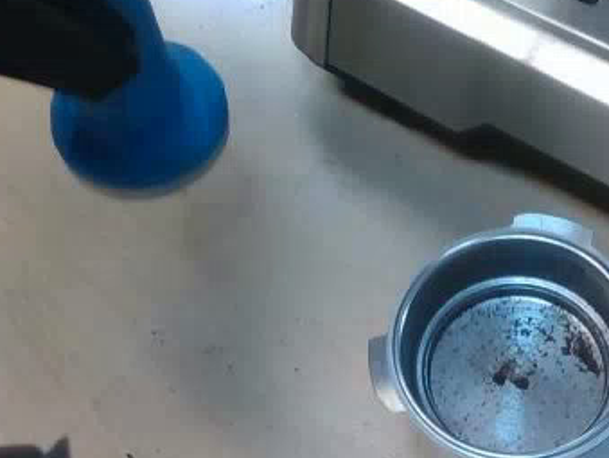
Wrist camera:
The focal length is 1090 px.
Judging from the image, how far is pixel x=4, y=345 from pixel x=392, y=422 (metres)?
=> About 0.12 m.
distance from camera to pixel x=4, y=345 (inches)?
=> About 13 in.
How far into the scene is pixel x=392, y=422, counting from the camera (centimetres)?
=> About 31 cm.
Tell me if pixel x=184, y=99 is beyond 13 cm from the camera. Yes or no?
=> Yes.
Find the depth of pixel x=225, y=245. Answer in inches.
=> About 14 in.
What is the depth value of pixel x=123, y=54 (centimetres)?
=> About 27 cm.
